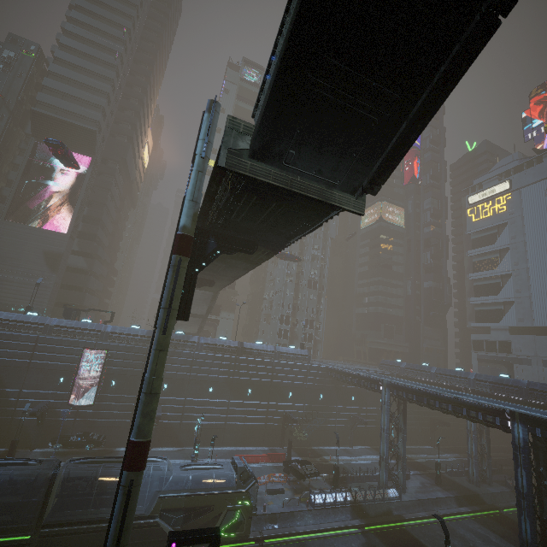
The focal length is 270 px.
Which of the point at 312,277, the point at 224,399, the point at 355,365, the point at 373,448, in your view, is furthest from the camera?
the point at 312,277

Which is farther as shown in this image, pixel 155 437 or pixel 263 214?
pixel 155 437

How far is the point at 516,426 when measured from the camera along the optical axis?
822 inches

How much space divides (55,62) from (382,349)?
86522 mm

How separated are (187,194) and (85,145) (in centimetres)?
4718

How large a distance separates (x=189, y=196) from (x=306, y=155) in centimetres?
711

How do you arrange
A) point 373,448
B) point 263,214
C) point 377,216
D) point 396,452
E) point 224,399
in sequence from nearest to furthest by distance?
point 263,214 → point 396,452 → point 224,399 → point 373,448 → point 377,216

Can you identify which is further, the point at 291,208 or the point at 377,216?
the point at 377,216

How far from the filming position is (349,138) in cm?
865

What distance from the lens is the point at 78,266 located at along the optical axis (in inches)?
1845

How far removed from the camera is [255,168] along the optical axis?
8.88 meters

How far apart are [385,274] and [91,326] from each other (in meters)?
65.6

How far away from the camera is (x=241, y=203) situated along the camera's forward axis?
11.5 meters

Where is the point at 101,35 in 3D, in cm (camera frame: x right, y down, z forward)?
(-3123, -4316, 4959)

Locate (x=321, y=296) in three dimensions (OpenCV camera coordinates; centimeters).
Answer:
(1153, 541, 6531)

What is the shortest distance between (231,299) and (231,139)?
191 ft

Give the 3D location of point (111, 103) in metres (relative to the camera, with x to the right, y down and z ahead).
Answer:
(-29.94, -31.36, 50.56)

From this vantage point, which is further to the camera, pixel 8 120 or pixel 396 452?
pixel 8 120

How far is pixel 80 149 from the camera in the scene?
4719cm

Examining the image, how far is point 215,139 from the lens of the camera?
219 feet

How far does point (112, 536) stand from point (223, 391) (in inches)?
1153

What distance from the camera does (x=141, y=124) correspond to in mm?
58969

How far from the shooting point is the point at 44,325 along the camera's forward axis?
3297 cm
